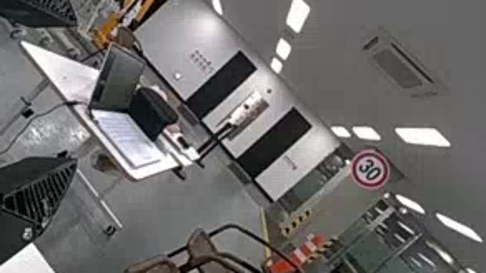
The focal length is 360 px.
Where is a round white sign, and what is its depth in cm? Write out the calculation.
Pixel: (368, 165)
Edges: (370, 150), (370, 188)
Apparent size = 188 - 150 = 38 px
True size ≈ 47.1 cm
Distance = focal length * true size / apparent size = 360 * 47.1 / 38 = 446.2 cm
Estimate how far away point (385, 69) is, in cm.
418.7
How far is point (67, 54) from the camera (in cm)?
432.6
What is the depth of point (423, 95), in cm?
394.6
